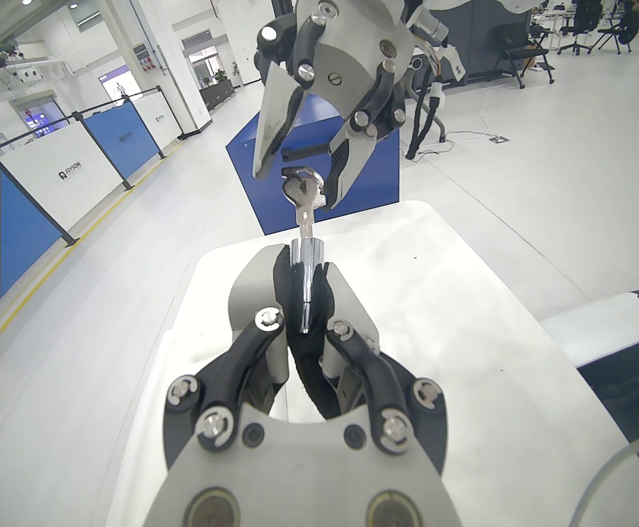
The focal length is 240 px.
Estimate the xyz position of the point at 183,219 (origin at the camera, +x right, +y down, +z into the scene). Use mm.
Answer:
(-1208, -484, 2350)

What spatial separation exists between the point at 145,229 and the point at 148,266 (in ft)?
2.528

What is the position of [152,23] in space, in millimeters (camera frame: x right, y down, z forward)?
(-2754, -4407, 3866)

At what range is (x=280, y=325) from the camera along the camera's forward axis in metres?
0.088

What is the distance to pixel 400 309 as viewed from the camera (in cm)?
38.4

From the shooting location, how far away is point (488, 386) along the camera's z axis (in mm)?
275

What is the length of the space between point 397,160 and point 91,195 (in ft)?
13.304

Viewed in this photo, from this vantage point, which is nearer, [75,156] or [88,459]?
[88,459]

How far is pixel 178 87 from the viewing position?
474.2cm

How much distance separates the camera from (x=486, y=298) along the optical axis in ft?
1.172

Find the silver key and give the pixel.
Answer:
[301, 191]

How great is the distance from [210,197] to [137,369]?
1.897 meters

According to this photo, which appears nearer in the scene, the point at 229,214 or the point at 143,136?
the point at 229,214

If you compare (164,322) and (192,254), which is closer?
(164,322)

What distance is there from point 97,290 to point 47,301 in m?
0.595

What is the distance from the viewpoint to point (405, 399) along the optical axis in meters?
0.071

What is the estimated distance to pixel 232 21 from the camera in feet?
15.493

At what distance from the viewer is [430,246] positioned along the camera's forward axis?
0.469 m

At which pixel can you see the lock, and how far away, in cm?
(307,254), 12.4 cm
